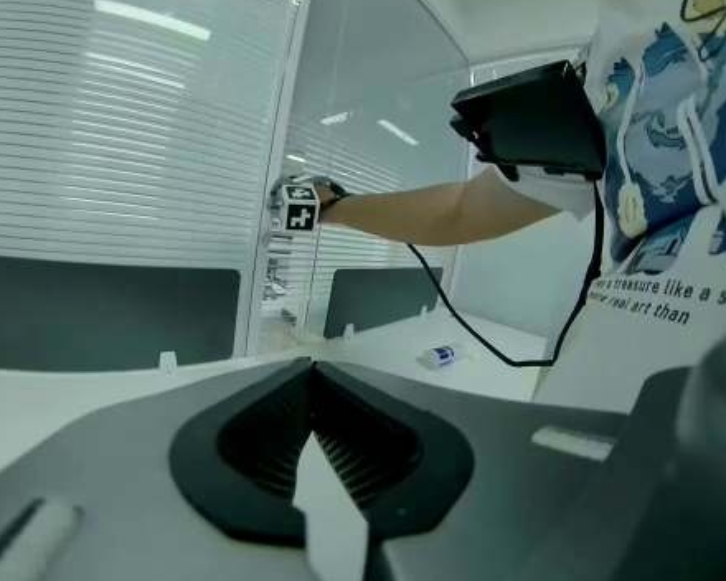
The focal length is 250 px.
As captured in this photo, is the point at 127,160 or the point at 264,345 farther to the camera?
the point at 264,345

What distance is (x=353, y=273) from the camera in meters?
0.81

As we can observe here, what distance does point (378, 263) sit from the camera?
91.8cm

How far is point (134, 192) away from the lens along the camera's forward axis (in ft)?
1.09

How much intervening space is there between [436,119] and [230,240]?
1.10m

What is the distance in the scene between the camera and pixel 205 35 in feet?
0.99

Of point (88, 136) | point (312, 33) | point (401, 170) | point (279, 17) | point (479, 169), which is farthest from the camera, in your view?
point (479, 169)

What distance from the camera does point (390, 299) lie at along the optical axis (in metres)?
1.01

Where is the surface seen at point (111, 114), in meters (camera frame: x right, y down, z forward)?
(-0.470, -0.318, 0.243)

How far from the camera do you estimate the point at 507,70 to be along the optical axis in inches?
42.29

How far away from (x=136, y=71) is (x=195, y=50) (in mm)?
147

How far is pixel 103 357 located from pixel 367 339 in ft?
2.47

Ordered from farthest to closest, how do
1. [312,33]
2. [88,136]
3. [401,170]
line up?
[401,170] → [312,33] → [88,136]

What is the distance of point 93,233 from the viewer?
296mm

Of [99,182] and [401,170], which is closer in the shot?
[99,182]

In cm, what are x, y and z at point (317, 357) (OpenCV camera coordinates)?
(-12.4, 19.2, 70.5)

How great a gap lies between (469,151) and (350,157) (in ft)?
3.32

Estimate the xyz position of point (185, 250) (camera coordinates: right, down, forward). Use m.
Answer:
(-0.381, -0.076, 0.448)

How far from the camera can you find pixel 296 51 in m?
0.46

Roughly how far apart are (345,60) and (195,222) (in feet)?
2.27

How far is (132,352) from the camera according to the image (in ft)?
1.27

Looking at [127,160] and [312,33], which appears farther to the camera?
[312,33]

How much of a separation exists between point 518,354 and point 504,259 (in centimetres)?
54.8
